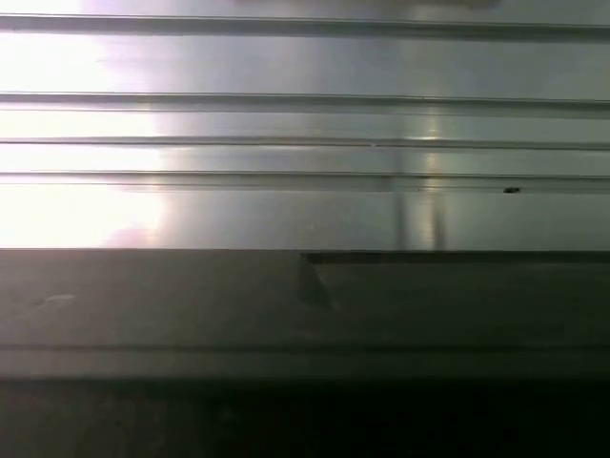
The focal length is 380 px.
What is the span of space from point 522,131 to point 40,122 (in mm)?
257

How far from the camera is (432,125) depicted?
7.91 inches

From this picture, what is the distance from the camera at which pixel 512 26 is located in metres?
0.195

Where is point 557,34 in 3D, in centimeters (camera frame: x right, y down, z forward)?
(13.4, -10.4, 19.7)

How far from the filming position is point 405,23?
0.634 feet

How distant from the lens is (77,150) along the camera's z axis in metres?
0.199

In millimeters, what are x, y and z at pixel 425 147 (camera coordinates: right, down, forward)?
(67, -47, 207)

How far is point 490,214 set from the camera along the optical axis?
0.874 feet

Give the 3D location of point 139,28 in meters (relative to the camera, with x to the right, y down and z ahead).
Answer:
(-0.084, -0.105, 0.191)

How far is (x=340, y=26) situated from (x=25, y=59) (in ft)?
0.531

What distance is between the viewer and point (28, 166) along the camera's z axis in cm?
19.8

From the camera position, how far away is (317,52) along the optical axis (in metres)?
0.193

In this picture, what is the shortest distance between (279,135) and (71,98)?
10.9 centimetres

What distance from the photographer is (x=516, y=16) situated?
0.639 ft

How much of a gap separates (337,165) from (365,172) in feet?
0.053

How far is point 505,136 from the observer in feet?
0.668

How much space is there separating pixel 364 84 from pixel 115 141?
0.438 ft

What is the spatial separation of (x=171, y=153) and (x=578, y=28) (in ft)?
0.735
